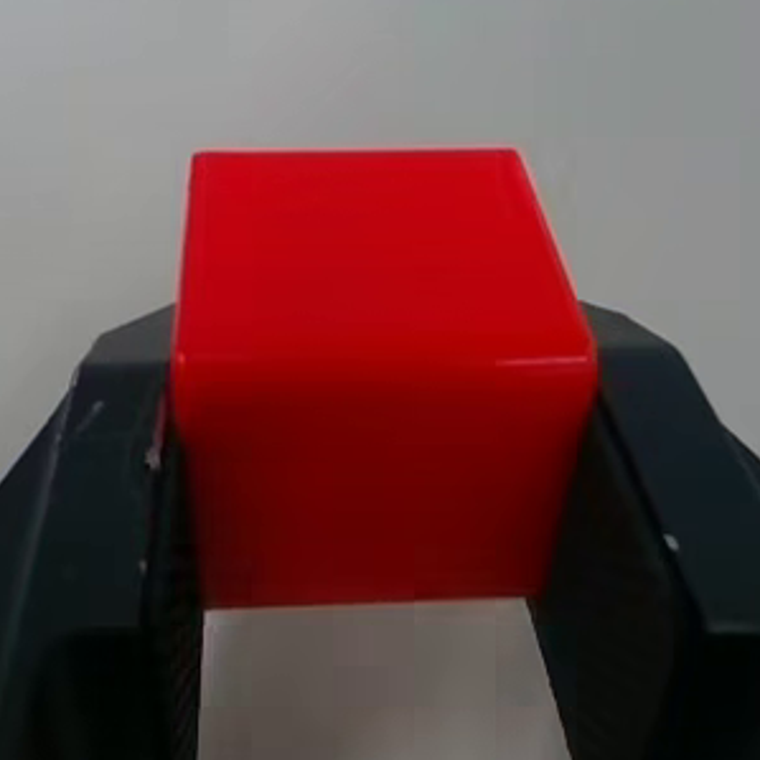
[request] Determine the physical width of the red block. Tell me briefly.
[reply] About 29 millimeters across.
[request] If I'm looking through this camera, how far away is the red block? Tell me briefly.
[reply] Roughly 67 millimeters from the viewpoint.
